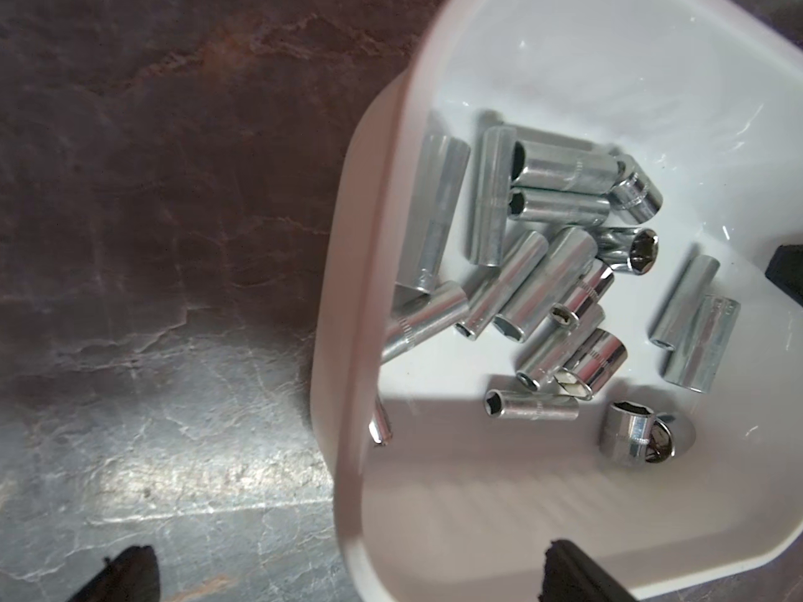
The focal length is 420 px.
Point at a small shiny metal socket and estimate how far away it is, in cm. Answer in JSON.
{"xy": [529, 250], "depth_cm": 16.8}
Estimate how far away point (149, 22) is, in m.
0.114
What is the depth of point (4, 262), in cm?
11.3
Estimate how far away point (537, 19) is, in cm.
10.6
